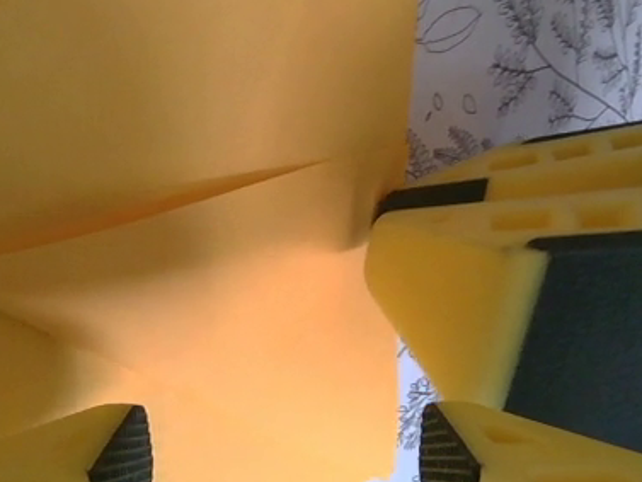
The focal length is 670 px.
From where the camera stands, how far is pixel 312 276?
13.0 cm

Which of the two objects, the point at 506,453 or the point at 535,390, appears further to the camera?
the point at 535,390

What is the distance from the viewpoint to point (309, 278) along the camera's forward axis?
0.426ft

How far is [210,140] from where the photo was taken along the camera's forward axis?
10.1 centimetres

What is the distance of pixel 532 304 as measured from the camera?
3.93 inches

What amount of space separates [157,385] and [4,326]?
0.03 meters

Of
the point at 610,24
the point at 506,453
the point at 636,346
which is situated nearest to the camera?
the point at 506,453

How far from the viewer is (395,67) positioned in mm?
129

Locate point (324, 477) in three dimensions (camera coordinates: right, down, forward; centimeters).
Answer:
(0.1, 5.5, 16.1)

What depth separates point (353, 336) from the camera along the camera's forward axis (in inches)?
5.86

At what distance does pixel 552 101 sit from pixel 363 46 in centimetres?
8.5

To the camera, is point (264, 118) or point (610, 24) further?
point (610, 24)

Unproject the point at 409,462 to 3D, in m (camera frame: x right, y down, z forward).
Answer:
(0.024, 0.061, 0.190)

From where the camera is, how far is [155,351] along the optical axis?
0.352ft

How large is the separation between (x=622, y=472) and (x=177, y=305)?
0.07 metres

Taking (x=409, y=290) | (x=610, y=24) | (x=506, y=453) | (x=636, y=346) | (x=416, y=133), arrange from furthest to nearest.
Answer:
(x=610, y=24) > (x=416, y=133) > (x=409, y=290) > (x=636, y=346) > (x=506, y=453)

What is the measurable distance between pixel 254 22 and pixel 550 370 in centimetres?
6.9

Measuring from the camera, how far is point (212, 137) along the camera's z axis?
0.10 metres

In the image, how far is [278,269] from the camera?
12.2cm

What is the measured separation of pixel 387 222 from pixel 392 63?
3.1cm

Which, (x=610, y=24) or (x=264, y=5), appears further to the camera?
(x=610, y=24)

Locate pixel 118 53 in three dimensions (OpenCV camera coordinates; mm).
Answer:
(-27, -25, 85)

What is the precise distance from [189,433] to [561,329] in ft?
0.22
